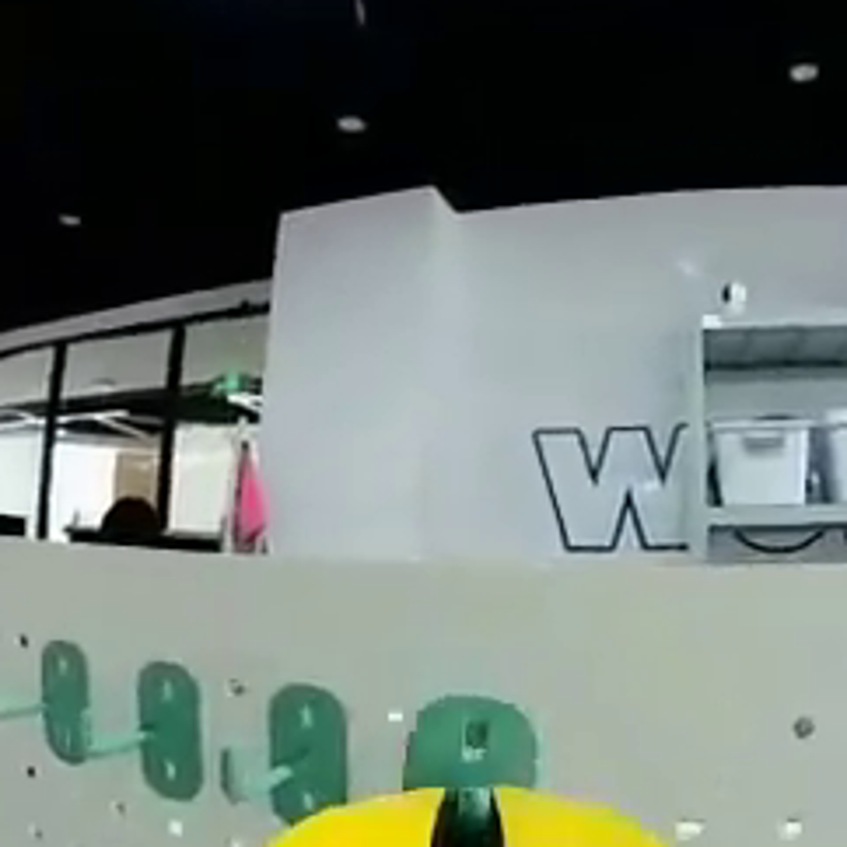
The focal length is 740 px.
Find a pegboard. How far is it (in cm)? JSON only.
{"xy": [838, 810], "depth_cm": 14.6}
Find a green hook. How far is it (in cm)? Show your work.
Pixel: (470, 750)
Edge pixels: (407, 743), (537, 743)
Apparent size = 537 - 407 = 130 px
Physical size ≈ 2.5 cm
Depth = focal length * physical size / apparent size = 740 * 2.5 / 130 = 14.2 cm
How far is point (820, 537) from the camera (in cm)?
234.3
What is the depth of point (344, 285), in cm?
296.6
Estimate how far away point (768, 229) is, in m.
2.632
